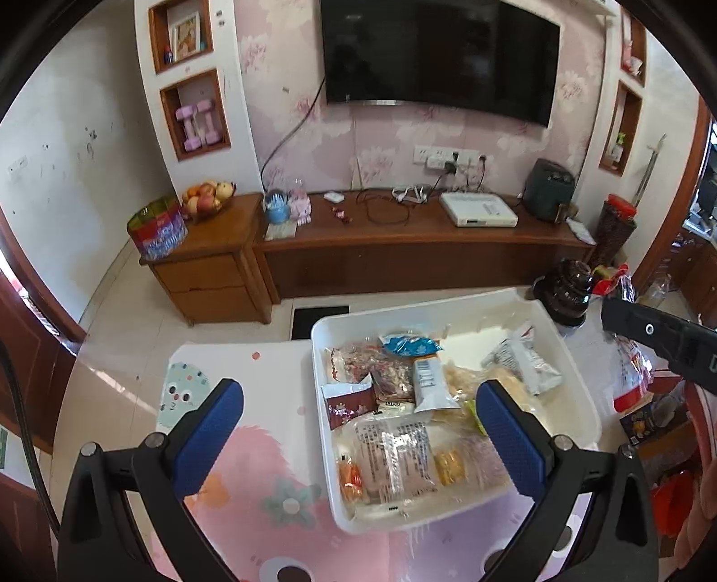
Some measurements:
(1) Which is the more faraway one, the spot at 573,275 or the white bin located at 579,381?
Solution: spot at 573,275
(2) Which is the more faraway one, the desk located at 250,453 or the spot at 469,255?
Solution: spot at 469,255
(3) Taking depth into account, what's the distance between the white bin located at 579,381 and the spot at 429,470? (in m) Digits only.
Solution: 0.215
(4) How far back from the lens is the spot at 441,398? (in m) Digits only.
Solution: 0.289
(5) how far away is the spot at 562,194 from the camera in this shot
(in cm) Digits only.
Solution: 104.9
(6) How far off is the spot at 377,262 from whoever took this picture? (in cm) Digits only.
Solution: 119.6
